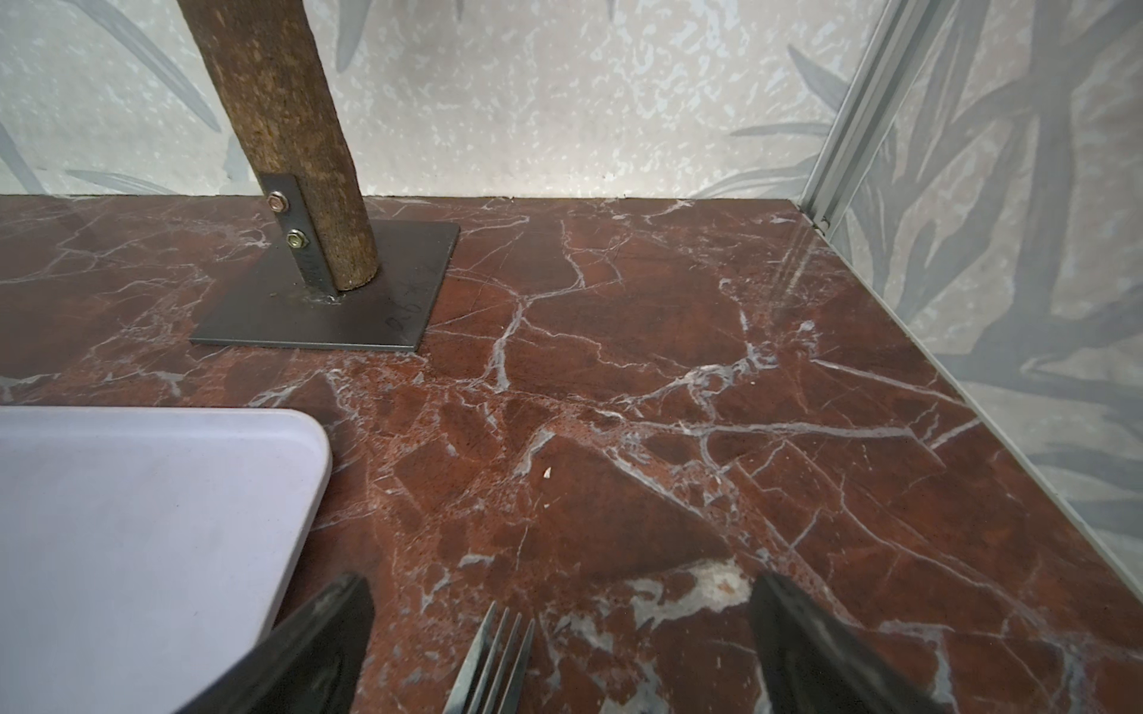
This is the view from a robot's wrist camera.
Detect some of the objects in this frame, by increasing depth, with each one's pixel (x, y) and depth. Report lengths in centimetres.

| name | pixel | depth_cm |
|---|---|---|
| silver metal fork | [475, 690] | 14.1 |
| wooden post with metal base | [336, 278] | 27.9 |

